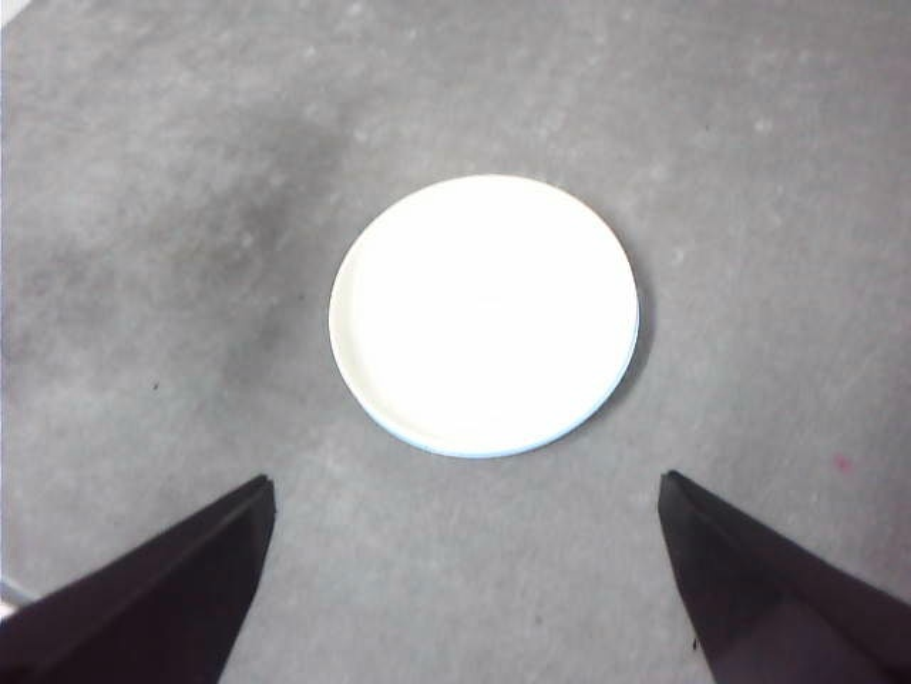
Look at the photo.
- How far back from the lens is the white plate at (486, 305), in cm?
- Around 45.2 centimetres.
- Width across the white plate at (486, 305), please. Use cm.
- Best guess: 21.1 centimetres.
